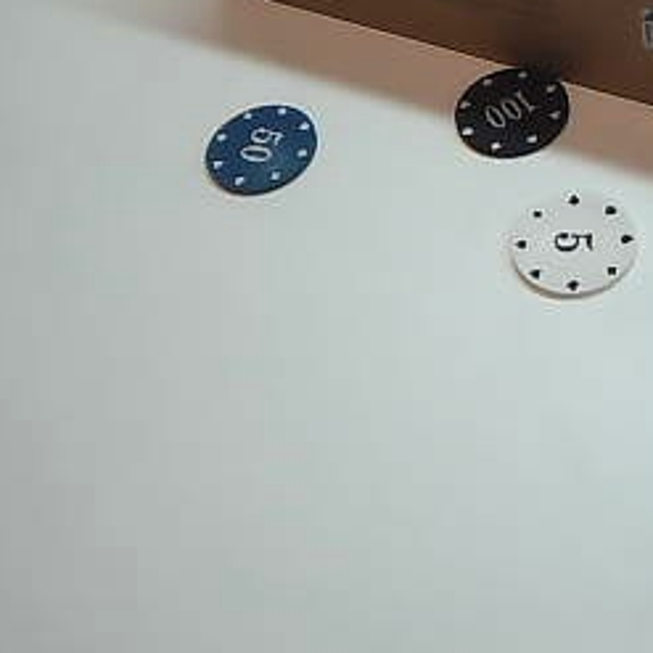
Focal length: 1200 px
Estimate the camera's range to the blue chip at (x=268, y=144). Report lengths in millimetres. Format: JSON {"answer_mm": 411}
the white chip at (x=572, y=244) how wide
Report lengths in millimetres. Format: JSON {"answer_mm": 37}
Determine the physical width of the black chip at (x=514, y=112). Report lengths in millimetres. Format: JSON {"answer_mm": 38}
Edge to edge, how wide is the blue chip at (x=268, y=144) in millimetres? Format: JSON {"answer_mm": 38}
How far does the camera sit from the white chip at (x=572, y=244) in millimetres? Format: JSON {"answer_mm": 365}
